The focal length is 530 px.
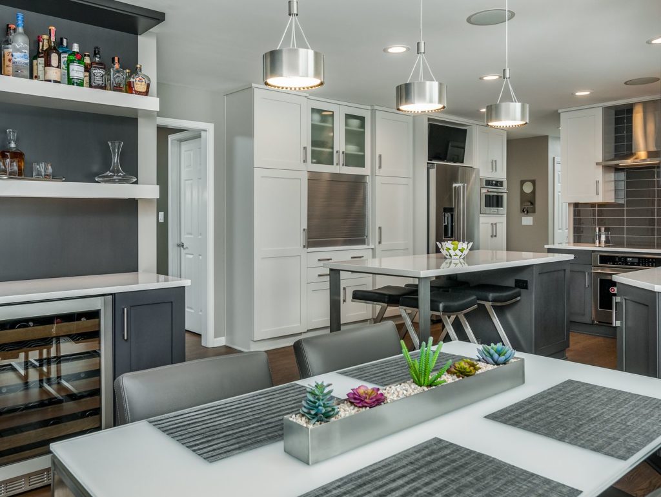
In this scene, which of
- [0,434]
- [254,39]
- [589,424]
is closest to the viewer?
[589,424]

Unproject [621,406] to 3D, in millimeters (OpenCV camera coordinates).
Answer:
(723, 392, 1311)

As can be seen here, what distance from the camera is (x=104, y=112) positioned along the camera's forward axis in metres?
3.22

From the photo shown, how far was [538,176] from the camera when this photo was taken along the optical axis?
784 centimetres

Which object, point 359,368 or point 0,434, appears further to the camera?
point 0,434

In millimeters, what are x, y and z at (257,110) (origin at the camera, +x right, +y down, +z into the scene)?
(-659, -1248, 4785)

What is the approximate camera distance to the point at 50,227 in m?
3.07

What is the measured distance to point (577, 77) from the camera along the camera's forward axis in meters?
4.69

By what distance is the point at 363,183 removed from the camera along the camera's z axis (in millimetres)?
5797

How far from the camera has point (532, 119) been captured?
263 inches

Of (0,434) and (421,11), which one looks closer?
(0,434)

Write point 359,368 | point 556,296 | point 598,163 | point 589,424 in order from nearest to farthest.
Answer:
point 589,424
point 359,368
point 556,296
point 598,163

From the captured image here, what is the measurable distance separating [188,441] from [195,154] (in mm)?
4692

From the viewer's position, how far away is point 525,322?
13.7ft

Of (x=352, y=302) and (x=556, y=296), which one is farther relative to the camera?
(x=352, y=302)

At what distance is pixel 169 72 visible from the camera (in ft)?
14.7

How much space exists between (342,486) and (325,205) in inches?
181

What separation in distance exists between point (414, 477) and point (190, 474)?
1.32 feet

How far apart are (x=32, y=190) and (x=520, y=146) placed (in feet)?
23.1

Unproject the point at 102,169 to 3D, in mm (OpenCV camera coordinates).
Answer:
(-1415, -488, 3268)

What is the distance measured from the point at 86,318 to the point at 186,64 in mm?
2477

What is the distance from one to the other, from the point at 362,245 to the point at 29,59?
12.0 ft

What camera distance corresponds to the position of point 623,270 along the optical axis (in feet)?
17.2
